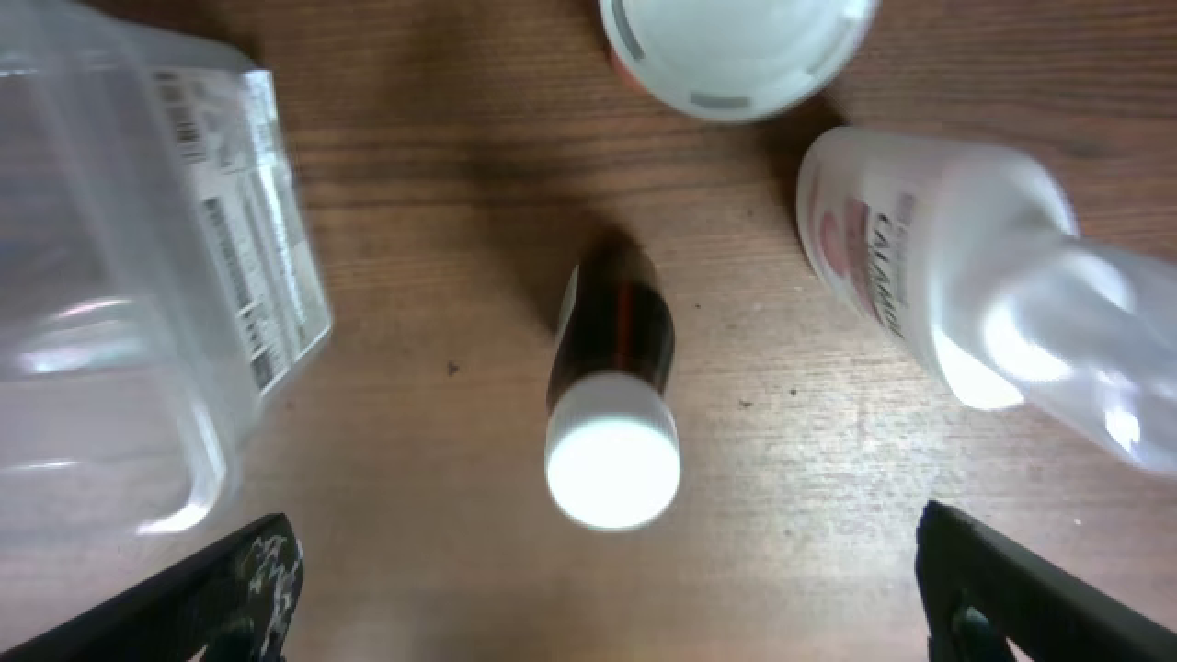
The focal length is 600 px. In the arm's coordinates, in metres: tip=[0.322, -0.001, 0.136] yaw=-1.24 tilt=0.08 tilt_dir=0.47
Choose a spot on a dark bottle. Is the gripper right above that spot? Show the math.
Dark bottle: pixel (615, 469)
Where the gripper would land: (584, 445)
Error right in the picture ≈ 0.006 m
Error up in the picture ≈ -0.005 m
Picture right, in the arm's axes = (cos(yaw), sin(yaw)) = (cos(-1.24), sin(-1.24)) = (0.325, -0.946)
Picture up, in the arm's axes = (-sin(yaw), cos(yaw)) = (0.946, 0.325)
Move = error right * picture right + error up * picture up = 0.006 * (0.325, -0.946) + (-0.005) * (0.946, 0.325) = (-0.003, -0.007) m
New position = tip + move = (0.322, -0.001) + (-0.003, -0.007) = (0.319, -0.008) m
Distance to move = sqrt((-0.003)^2 + (-0.007)^2) = 0.008 m
Lined up (within 0.02 m)? 0.008 < 0.02, so yes
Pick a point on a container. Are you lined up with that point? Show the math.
Container: pixel (166, 313)
Where the gripper would land: (584, 445)
Error right in the picture ≈ -0.096 m
Error up in the picture ≈ 0.021 m
Picture right, in the arm's axes = (cos(yaw), sin(yaw)) = (cos(-1.24), sin(-1.24)) = (0.325, -0.946)
Picture up, in the arm's axes = (-sin(yaw), cos(yaw)) = (0.946, 0.325)
Move = error right * picture right + error up * picture up = -0.096 * (0.325, -0.946) + 0.021 * (0.946, 0.325) = (-0.011, 0.098) m
New position = tip + move = (0.322, -0.001) + (-0.011, 0.098) = (0.311, 0.097) m
Distance to move = sqrt((-0.011)^2 + 0.098^2) = 0.099 m
Lined up (within 0.02 m)? 0.099 >= 0.02, so no
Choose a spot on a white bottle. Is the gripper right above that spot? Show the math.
White bottle: pixel (1032, 313)
Where the gripper would land: (584, 445)
Error right in the picture ≈ 0.081 m
Error up in the picture ≈ 0.032 m
Picture right, in the arm's axes = (cos(yaw), sin(yaw)) = (cos(-1.24), sin(-1.24)) = (0.325, -0.946)
Picture up, in the arm's axes = (-sin(yaw), cos(yaw)) = (0.946, 0.325)
Move = error right * picture right + error up * picture up = 0.081 * (0.325, -0.946) + 0.032 * (0.946, 0.325) = (0.057, -0.066) m
New position = tip + move = (0.322, -0.001) + (0.057, -0.066) = (0.379, -0.067) m
Distance to move = sqrt(0.057^2 + (-0.066)^2) = 0.087 m
Lined up (within 0.02 m)? 0.087 >= 0.02, so no
